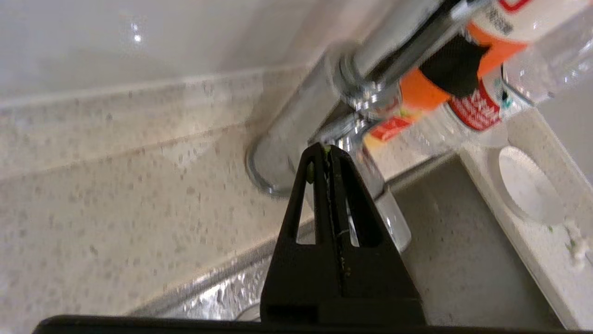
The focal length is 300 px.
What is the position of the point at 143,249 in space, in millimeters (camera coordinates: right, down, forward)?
(-93, 50, 179)

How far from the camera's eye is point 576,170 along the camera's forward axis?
0.371 m

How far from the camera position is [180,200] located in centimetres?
19.9

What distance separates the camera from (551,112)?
1.245 ft

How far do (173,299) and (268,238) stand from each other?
75 millimetres

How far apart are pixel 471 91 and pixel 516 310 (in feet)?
1.105

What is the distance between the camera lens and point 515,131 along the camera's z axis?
40.0cm

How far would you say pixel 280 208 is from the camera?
0.237 meters

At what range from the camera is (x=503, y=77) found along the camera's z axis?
21.6cm

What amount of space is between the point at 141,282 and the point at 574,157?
492mm

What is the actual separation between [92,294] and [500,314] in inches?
18.16

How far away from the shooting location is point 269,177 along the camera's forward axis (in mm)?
226

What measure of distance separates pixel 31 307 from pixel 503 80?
0.321 meters

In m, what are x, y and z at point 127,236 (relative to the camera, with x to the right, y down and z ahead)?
(-0.102, 0.041, 0.177)

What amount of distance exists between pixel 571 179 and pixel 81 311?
513 millimetres

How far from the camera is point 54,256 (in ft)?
0.512

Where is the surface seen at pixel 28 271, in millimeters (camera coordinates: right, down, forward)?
(-137, 53, 149)

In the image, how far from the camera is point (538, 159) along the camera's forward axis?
389 millimetres
